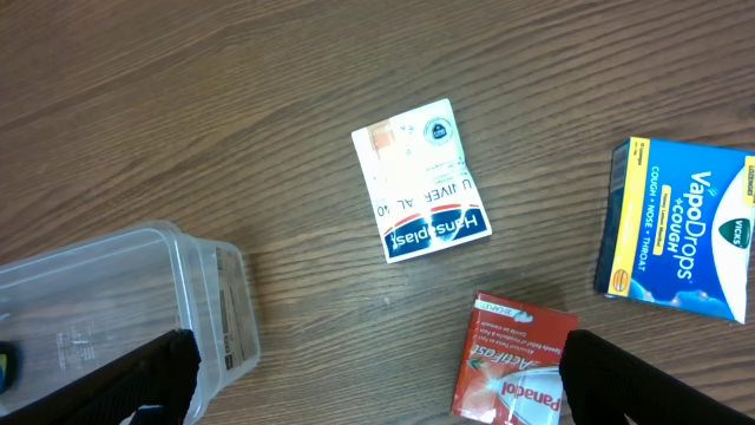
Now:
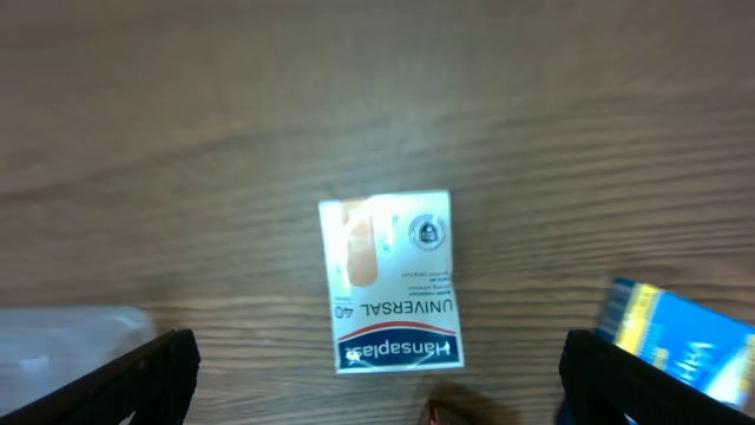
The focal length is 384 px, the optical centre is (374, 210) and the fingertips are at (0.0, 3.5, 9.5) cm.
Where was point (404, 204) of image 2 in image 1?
[415, 116]
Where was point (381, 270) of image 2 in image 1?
[407, 170]
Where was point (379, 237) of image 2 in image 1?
[401, 145]
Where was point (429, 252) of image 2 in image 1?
[443, 145]
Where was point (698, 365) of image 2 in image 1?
[702, 192]
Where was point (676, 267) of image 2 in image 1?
[668, 128]
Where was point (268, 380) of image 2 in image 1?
[335, 300]
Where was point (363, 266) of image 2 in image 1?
[393, 170]
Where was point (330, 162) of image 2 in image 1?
[356, 111]
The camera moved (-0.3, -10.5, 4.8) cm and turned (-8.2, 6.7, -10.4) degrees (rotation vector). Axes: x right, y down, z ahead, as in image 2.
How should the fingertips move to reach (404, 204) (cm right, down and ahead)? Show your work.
In image 1: (415, 116)
Lens distortion: small
With the camera's turn undone = (415, 116) rotated by (8.2, -6.7, 10.4) degrees = (393, 62)
Parallax in y = 62 - 204 = -142 px
Pixels from centre = 62 - 210 = -148 px
Depth = (focal length * move down - pixels from centre * move ahead) / parallax = (384 * (-10.5) - (-148) * 4.8) / (-142) = (-4032 - (-710.4)) / (-142) = -3321.6 / (-142) = 23.4 cm
Right of the camera = (x - centre x) * depth / focal length = (404 - 374) * 23.4 / 384 = 1.8 cm
Down from the camera = (y - centre y) * depth / focal length = (204 - 210) * 23.4 / 384 = -0.4 cm
Offset = (right, down, depth) - fingertips = (1.8, -0.4, 23.4) - (0.0, 3.5, 9.5) = (1.8, -3.9, 13.9) cm
Would closing now pinch that exact spot? no
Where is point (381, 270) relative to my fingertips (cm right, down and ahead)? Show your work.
In image 1: (407, 170)
Lens distortion: small
With the camera's turn undone = (407, 170) rotated by (8.2, -6.7, 10.4) degrees = (374, 116)
Parallax in y = 116 - 270 = -154 px
Pixels from centre = 116 - 210 = -94 px
Depth = (focal length * move down - pixels from centre * move ahead) / parallax = (384 * (-10.5) - (-94) * 4.8) / (-154) = (-4032 - (-451.2)) / (-154) = -3580.8 / (-154) = 23.3 cm
Right of the camera = (x - centre x) * depth / focal length = (381 - 374) * 23.3 / 384 = 0.4 cm
Down from the camera = (y - centre y) * depth / focal length = (270 - 210) * 23.3 / 384 = 3.6 cm
Offset = (right, down, depth) - fingertips = (0.4, 3.6, 23.3) - (0.0, 3.5, 9.5) = (0.4, 0.1, 13.8) cm
Would closing now pinch that exact spot? no
